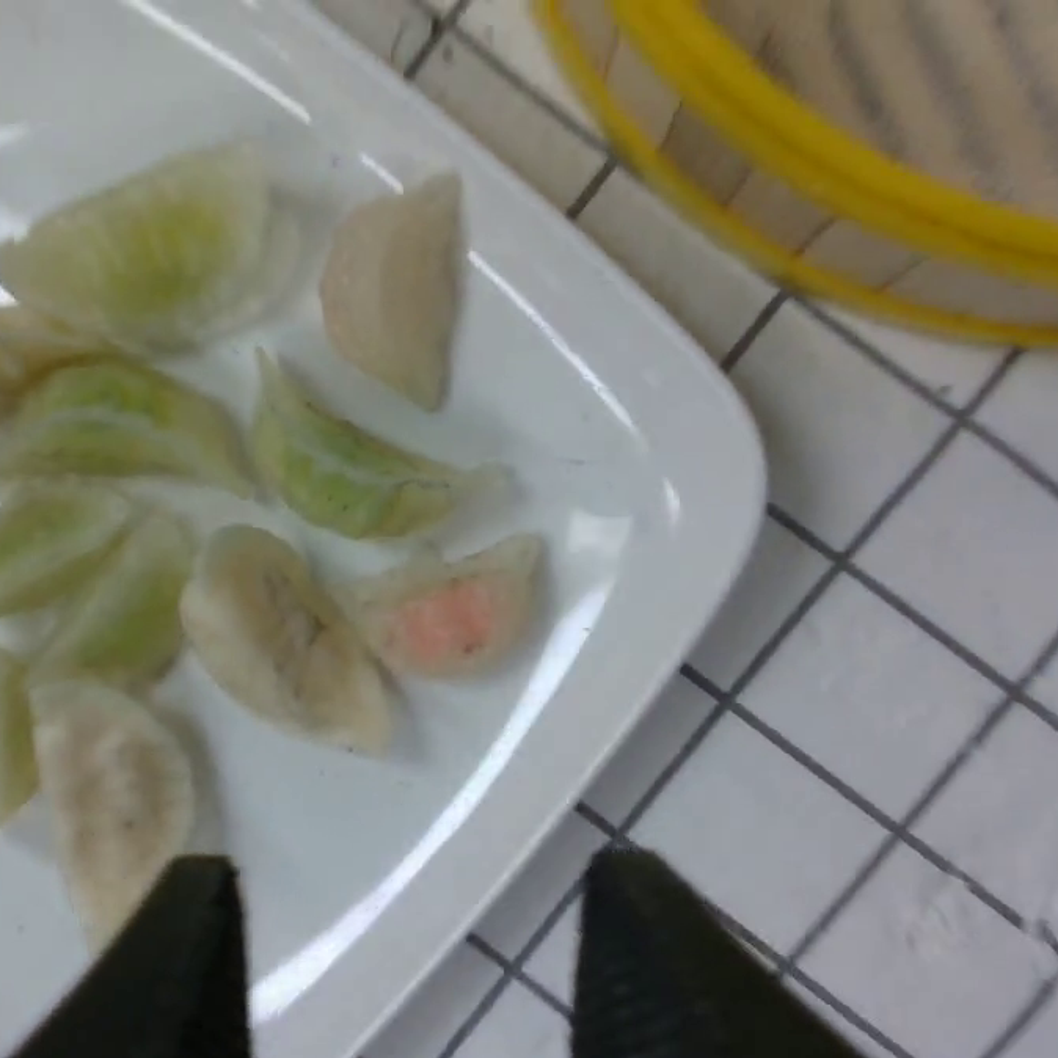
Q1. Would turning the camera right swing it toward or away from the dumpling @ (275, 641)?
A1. away from

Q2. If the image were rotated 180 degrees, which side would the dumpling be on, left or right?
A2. right

